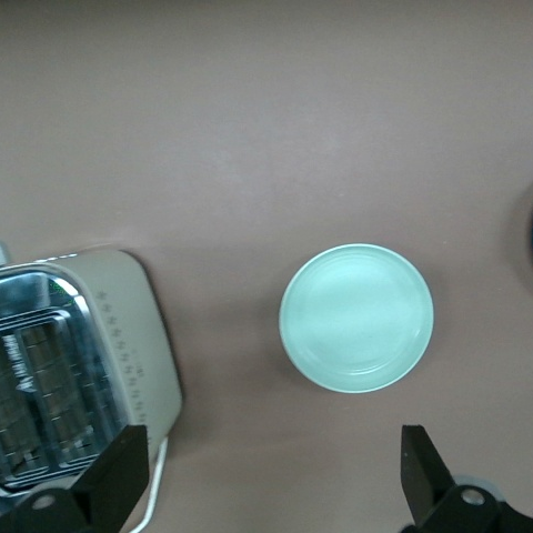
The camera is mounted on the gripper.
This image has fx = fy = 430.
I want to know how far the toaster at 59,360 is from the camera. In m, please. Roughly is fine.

approximately 0.41 meters

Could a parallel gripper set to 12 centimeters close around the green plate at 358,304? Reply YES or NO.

NO

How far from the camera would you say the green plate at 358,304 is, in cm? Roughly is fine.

approximately 57 centimeters

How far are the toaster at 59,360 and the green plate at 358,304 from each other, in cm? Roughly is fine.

approximately 35 centimeters

